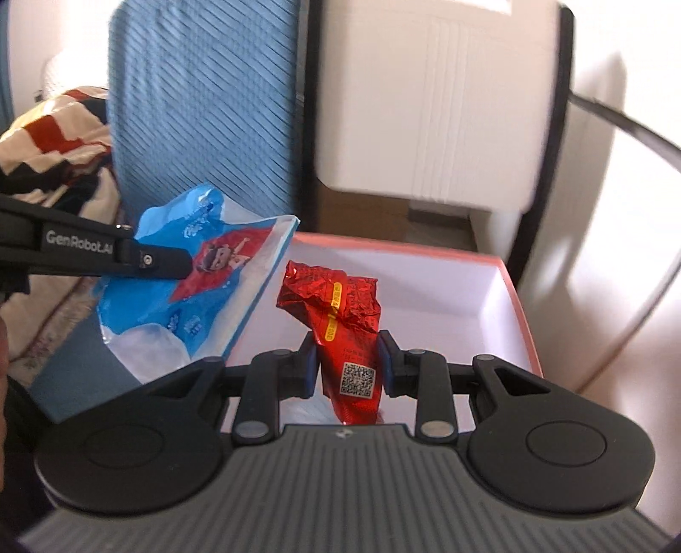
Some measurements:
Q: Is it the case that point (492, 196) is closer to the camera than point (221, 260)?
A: No
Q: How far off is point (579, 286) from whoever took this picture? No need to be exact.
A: 416 mm from the camera.
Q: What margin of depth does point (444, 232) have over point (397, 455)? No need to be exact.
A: 1191 mm.
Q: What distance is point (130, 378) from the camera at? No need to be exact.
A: Looks like 345 mm.
